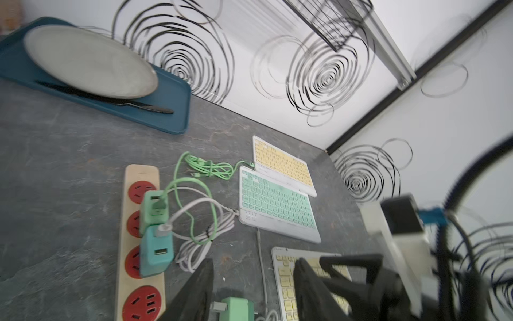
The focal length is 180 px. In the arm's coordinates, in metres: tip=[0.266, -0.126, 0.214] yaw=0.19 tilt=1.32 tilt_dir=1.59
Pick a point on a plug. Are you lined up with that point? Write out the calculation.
Plug: at (154, 215)
Spot straight below the gripper: (159, 317)
Offset right in the image ~ -0.052 m
Offset up in the image ~ 0.076 m
Image right, in the arm's axes = (cos(yaw), sin(yaw)) = (cos(0.19), sin(0.19)) = (0.982, 0.189)
Image up, in the arm's axes = (-sin(yaw), cos(yaw)) = (-0.189, 0.982)
Move = offset right * image right + offset up * image up = -0.052 * (0.982, 0.189) + 0.076 * (-0.189, 0.982) = (-0.065, 0.065) m
Goal = tip + move = (0.266, -0.126) + (-0.065, 0.065) = (0.201, -0.061) m
Distance to move = sqrt((-0.065)**2 + 0.065**2) = 0.092 m
Lined up (within 0.02 m)? 0.092 >= 0.02, so no
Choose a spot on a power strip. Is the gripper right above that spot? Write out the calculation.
Power strip: at (147, 303)
Spot straight below the gripper: (159, 317)
Offset right in the image ~ -0.023 m
Offset up in the image ~ 0.007 m
Image right, in the arm's axes = (cos(yaw), sin(yaw)) = (cos(0.19), sin(0.19)) = (0.982, 0.189)
Image up, in the arm's axes = (-sin(yaw), cos(yaw)) = (-0.189, 0.982)
Move = offset right * image right + offset up * image up = -0.023 * (0.982, 0.189) + 0.007 * (-0.189, 0.982) = (-0.024, 0.003) m
Goal = tip + move = (0.266, -0.126) + (-0.024, 0.003) = (0.242, -0.123) m
Distance to move = sqrt((-0.024)**2 + 0.003**2) = 0.024 m
Lined up (within 0.02 m)? 0.024 >= 0.02, so no
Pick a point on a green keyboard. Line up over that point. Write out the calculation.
Green keyboard: at (268, 197)
Spot straight below the gripper: (159, 317)
Offset right in the image ~ 0.174 m
Offset up in the image ~ 0.225 m
Image right, in the arm's axes = (cos(yaw), sin(yaw)) = (cos(0.19), sin(0.19)) = (0.982, 0.189)
Image up, in the arm's axes = (-sin(yaw), cos(yaw)) = (-0.189, 0.982)
Move = offset right * image right + offset up * image up = 0.174 * (0.982, 0.189) + 0.225 * (-0.189, 0.982) = (0.128, 0.254) m
Goal = tip + move = (0.266, -0.126) + (0.128, 0.254) = (0.394, 0.128) m
Distance to move = sqrt(0.128**2 + 0.254**2) = 0.284 m
Lined up to begin with (within 0.02 m)? 0.284 >= 0.02, so no
